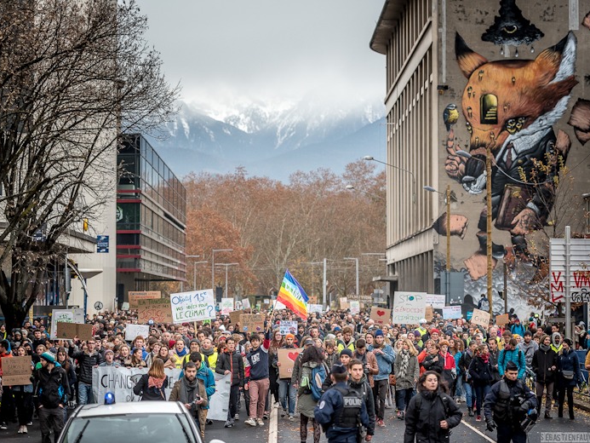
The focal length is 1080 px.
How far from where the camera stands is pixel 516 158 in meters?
63.0

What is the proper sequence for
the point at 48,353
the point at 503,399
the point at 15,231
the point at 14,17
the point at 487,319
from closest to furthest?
1. the point at 503,399
2. the point at 48,353
3. the point at 14,17
4. the point at 15,231
5. the point at 487,319

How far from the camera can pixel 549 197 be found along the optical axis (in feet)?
205

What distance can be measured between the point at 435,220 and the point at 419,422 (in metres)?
55.2

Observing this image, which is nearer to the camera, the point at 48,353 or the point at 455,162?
the point at 48,353

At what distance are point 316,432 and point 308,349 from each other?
1.53 meters

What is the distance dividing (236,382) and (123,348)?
2.17 meters

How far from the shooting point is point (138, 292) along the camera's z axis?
44.6m

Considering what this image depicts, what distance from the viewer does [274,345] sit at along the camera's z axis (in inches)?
871

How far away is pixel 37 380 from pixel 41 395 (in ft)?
9.95

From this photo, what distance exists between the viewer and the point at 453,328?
3299cm

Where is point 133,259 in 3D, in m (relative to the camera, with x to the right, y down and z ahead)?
(-11.71, 2.74, 78.05)

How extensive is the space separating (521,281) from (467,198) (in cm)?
581

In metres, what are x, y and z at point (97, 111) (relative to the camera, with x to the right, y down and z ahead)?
(-4.82, -2.69, 26.30)

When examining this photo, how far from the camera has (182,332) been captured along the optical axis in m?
26.3

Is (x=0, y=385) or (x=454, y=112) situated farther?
(x=454, y=112)

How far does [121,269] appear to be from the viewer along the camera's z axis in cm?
7668

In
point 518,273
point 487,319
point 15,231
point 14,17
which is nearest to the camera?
point 14,17

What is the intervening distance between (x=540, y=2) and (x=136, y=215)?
104 ft

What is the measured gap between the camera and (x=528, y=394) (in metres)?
12.7

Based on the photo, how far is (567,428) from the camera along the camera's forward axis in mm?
18643

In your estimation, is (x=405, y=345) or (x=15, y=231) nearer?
(x=405, y=345)

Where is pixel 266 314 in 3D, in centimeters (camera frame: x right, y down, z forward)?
(-132, 437, 5048)
